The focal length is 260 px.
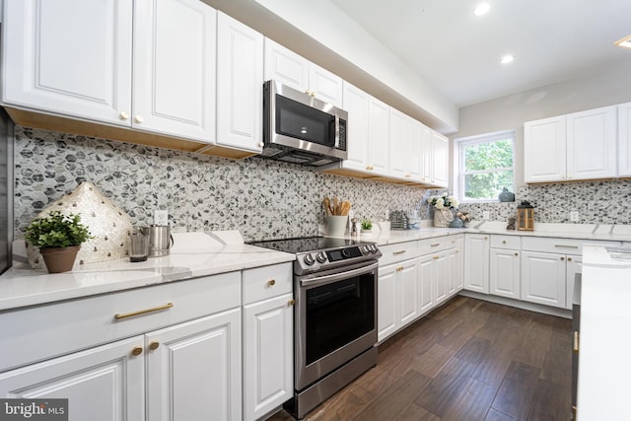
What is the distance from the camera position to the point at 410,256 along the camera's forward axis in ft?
7.93

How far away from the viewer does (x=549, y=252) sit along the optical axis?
9.30ft

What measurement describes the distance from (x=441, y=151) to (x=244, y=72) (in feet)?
10.1

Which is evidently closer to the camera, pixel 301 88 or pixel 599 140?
pixel 301 88

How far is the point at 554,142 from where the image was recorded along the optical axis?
308 centimetres

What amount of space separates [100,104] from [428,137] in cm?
334

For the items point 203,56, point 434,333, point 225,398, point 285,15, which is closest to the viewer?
point 225,398

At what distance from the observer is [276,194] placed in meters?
2.11

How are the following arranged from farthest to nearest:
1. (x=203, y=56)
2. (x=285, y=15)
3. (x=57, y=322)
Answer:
(x=285, y=15)
(x=203, y=56)
(x=57, y=322)

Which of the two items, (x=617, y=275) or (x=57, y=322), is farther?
(x=617, y=275)

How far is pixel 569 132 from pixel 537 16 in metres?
1.52

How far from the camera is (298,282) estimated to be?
57.1 inches

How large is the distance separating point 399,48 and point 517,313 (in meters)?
3.17

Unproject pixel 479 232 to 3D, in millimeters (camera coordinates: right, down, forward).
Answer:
(2086, 276, 3295)

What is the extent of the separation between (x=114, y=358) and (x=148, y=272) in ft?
0.99

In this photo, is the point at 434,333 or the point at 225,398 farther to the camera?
the point at 434,333

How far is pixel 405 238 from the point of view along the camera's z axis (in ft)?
7.63

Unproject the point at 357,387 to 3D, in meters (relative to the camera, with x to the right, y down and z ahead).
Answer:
(0.27, 1.16, 1.70)

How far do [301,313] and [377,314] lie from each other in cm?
79

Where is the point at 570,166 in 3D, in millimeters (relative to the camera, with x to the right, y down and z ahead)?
(2911, -507, 2961)

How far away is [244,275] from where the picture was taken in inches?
49.4

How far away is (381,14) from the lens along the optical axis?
2.15m

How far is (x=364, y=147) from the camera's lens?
94.1 inches
